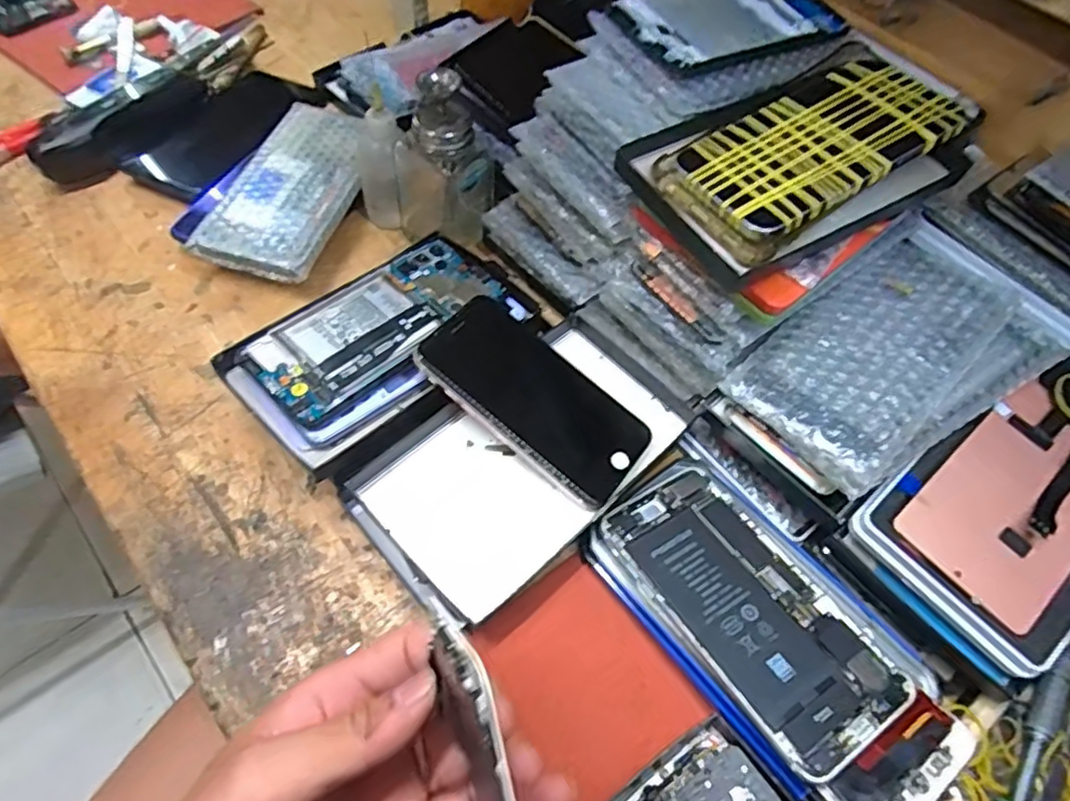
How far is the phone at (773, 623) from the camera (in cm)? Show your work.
Edges: (636, 493), (870, 743)
Actual size across the line of sight ~ 17.7 cm
Apparent size = sqrt((870 - 636)**2 + (743 - 493)**2) = 342 px
Focal length ~ 650 px
Depth = focal length * actual size / apparent size = 650 * 17.7 / 342 = 33.6 cm
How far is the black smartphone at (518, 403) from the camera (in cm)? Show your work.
Edges: (441, 324), (626, 478)
Actual size across the line of sight ~ 14.0 cm
Apparent size = sqrt((626 - 441)**2 + (478 - 324)**2) = 241 px
Depth = focal length * actual size / apparent size = 650 * 14.0 / 241 = 37.8 cm
